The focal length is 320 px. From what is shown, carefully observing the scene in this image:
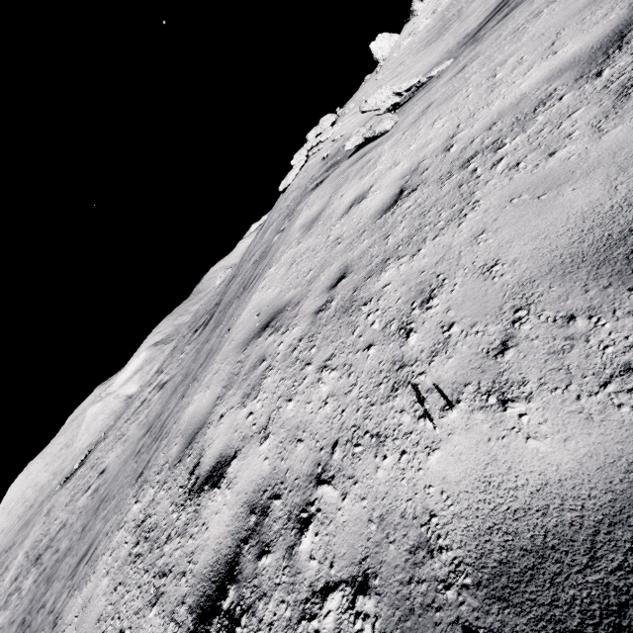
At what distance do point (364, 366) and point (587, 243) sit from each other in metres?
1.40

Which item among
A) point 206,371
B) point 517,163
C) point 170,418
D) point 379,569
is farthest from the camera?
point 170,418

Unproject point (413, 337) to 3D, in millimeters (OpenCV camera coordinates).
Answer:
(631, 138, 2051)

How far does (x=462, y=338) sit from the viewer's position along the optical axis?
1.76 meters

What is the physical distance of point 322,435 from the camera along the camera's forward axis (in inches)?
85.4

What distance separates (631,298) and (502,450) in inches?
31.2

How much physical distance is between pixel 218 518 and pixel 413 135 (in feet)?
18.1

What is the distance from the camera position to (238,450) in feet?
9.59

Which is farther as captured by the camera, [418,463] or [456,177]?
[456,177]

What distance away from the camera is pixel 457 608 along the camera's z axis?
3.63 feet

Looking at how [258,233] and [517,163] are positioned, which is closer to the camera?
[517,163]

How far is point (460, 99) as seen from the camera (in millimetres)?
4426

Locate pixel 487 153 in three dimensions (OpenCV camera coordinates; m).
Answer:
(1.61, -1.53, 2.98)

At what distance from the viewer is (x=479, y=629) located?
3.36 ft

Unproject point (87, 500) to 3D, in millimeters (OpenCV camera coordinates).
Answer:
(-9772, 7873, 13508)

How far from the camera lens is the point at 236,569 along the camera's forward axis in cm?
205

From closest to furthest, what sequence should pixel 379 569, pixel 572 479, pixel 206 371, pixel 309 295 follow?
pixel 572 479 < pixel 379 569 < pixel 309 295 < pixel 206 371

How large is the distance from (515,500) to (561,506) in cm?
14

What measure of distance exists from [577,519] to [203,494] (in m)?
2.89

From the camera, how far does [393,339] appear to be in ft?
7.20

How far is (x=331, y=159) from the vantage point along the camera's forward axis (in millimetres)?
12445

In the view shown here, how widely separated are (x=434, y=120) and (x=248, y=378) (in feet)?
14.8

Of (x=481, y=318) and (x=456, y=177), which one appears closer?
(x=481, y=318)
